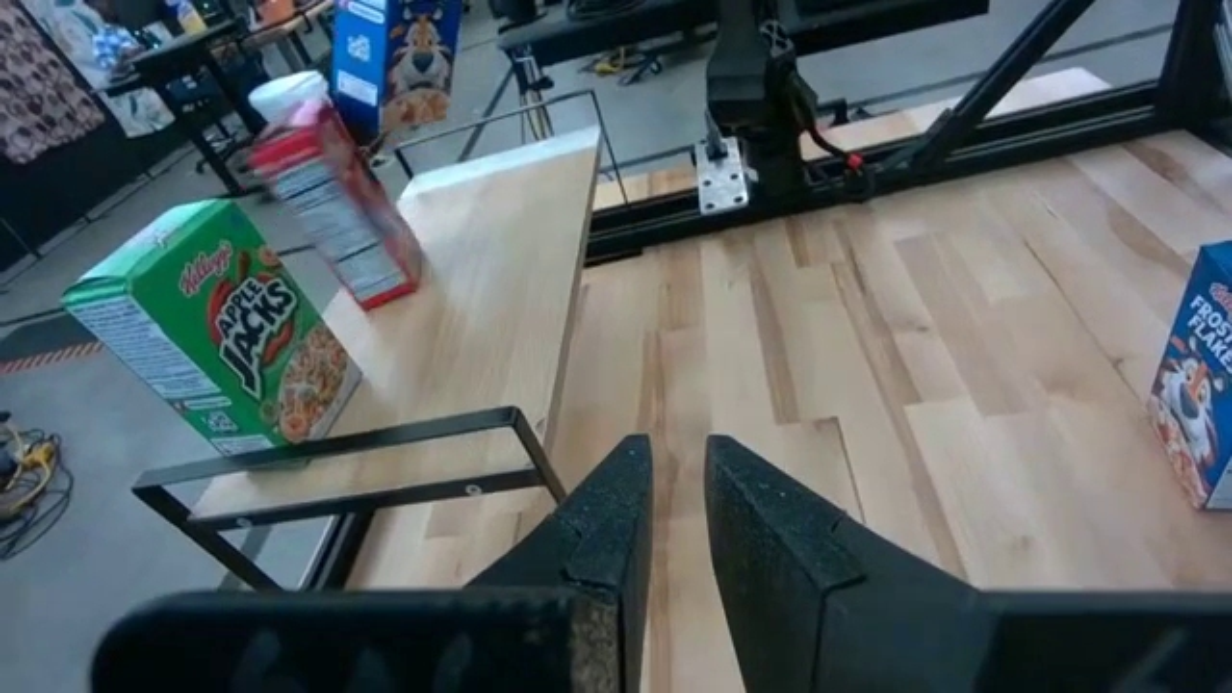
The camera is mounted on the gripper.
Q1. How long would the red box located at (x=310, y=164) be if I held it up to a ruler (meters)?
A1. That's around 0.123 m.

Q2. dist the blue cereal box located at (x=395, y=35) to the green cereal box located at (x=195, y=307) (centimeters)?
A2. Around 21.0 cm.

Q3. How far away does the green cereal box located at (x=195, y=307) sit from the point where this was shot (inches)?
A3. Depth: 10.8 in.

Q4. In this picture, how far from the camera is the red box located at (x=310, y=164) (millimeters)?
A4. Depth: 368 mm.

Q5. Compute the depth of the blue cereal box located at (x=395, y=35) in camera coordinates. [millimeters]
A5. Close to 379 mm.

